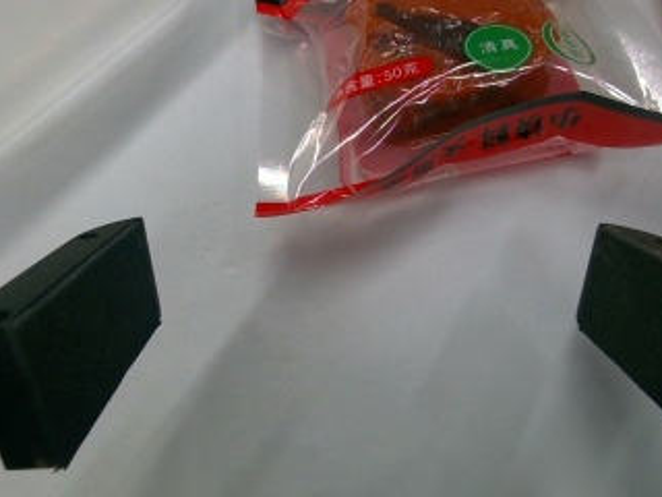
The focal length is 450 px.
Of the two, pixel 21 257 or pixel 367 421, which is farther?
pixel 21 257

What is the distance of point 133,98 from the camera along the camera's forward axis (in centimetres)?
16.5

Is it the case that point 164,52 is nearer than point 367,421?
No

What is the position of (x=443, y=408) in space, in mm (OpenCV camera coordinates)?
(27, 38, 107)

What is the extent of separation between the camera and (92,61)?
0.176 metres

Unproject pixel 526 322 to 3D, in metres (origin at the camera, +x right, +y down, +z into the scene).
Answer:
(0.049, 0.019, 0.112)

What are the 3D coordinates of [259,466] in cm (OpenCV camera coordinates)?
(-1.7, 5.2, 10.7)

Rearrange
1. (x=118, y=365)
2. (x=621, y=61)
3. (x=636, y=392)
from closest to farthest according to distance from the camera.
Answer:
1. (x=118, y=365)
2. (x=636, y=392)
3. (x=621, y=61)

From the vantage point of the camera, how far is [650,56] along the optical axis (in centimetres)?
13.7

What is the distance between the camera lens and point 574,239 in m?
0.120

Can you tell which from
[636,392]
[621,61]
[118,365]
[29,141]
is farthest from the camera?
[29,141]

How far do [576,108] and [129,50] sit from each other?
0.161 metres

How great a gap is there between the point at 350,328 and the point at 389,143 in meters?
0.052

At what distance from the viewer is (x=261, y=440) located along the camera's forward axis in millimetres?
110

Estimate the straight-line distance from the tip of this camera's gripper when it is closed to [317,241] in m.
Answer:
0.025

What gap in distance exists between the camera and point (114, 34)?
17.8cm

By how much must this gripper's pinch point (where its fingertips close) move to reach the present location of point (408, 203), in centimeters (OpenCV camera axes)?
(1.1, -1.5, 2.0)

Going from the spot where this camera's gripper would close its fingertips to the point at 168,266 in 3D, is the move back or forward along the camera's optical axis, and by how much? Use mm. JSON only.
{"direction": "forward", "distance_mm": 22}

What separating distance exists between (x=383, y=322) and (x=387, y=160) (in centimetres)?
4.4

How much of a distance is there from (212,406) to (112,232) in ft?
0.180

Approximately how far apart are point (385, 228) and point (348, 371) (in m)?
0.041

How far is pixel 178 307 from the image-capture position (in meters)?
0.128

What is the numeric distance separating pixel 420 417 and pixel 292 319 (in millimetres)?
41

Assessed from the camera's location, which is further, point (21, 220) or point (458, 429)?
point (21, 220)

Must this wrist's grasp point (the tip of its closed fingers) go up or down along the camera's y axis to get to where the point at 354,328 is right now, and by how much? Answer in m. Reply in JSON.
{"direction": "down", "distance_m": 0.019}

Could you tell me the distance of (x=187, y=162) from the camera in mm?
149

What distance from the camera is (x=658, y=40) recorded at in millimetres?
142
